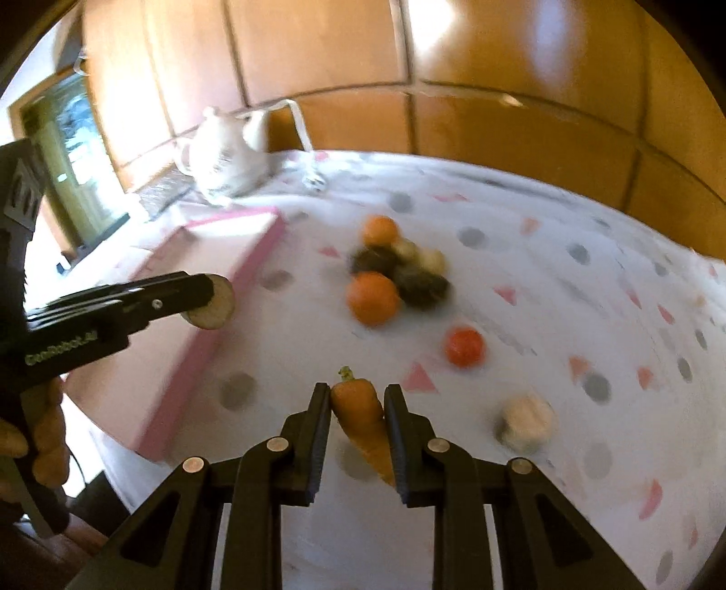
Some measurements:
Operator: Pixel (216, 419) and the orange carrot at (361, 418): which of them is farther from the lens?
Robot: pixel (216, 419)
Operator: If I'm looking through this camera, how far away is the red tomato at (464, 346), in cm?
Robot: 17 centimeters
Operator: What is the distance between the camera and the dotted white cloth at (567, 295), in cm?
Robot: 21 centimeters
